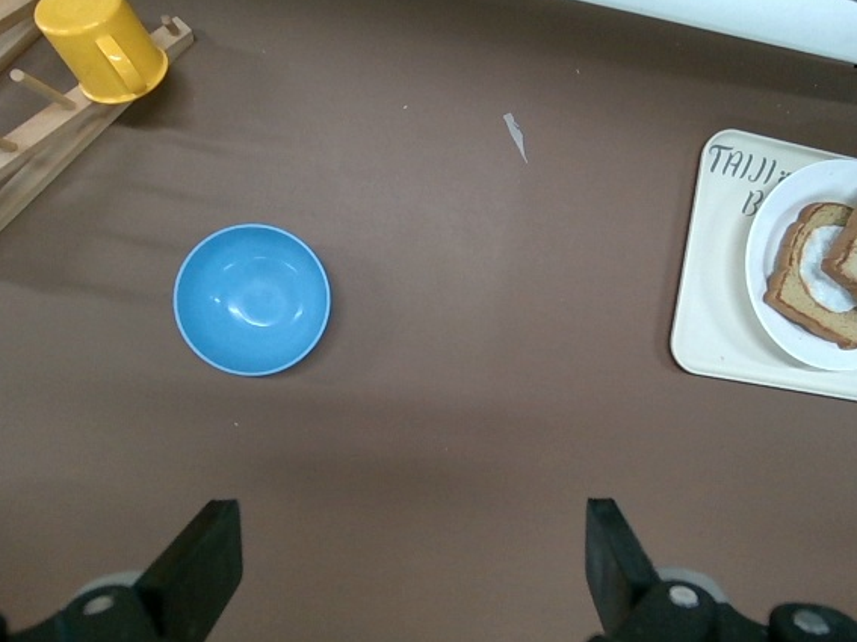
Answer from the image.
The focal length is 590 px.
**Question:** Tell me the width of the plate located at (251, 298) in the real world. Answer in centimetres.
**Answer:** 13.6

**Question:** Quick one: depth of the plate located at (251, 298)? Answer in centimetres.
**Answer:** 55.7

